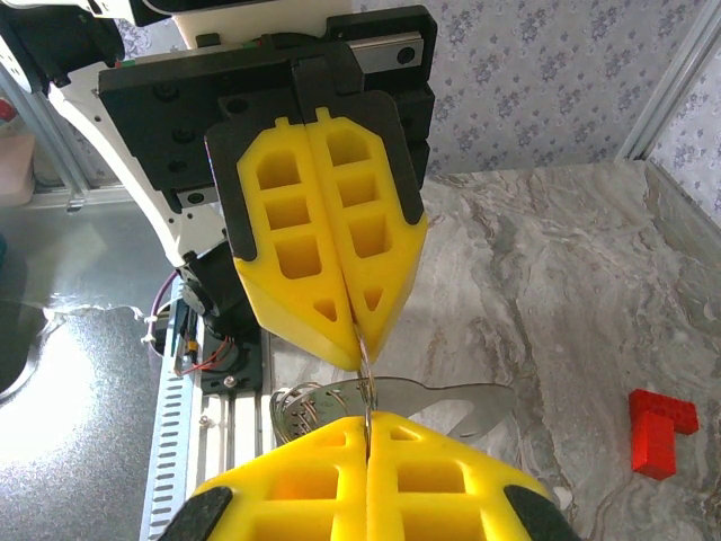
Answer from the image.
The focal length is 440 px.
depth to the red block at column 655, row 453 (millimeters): 453
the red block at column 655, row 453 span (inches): 2.6
